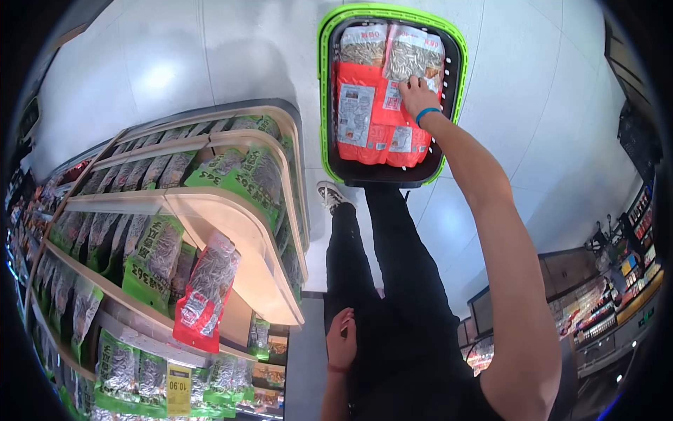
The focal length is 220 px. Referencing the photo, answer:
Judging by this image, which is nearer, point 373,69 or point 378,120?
point 373,69

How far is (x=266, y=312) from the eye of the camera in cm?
100.9

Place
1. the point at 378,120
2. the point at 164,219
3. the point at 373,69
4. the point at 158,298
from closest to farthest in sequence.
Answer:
1. the point at 158,298
2. the point at 164,219
3. the point at 373,69
4. the point at 378,120

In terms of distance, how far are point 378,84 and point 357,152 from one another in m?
0.21

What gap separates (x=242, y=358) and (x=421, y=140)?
1.12m

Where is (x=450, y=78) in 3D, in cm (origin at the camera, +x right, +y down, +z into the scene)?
(30.4, -35.4, 44.7)

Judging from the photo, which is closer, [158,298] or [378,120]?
[158,298]

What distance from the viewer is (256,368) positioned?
5.867ft

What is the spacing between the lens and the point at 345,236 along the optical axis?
3.129 feet

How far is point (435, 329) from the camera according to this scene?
415mm

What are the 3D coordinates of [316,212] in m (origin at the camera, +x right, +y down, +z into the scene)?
(-0.131, 0.013, 1.418)

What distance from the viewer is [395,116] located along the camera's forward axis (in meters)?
0.55

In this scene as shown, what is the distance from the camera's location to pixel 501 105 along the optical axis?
29.93 inches

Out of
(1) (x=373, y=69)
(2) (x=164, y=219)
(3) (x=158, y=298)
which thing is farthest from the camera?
(1) (x=373, y=69)

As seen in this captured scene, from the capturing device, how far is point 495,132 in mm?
870

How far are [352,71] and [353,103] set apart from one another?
96mm

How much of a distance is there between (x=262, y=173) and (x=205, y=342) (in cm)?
46.7

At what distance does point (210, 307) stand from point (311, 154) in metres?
0.93

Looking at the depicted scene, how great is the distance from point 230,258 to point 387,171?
0.54 m

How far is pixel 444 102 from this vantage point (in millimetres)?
505

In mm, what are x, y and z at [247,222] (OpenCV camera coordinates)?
(-210, 28, 483)

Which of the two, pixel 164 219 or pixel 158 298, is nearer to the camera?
pixel 158 298

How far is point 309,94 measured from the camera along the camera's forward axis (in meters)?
0.88
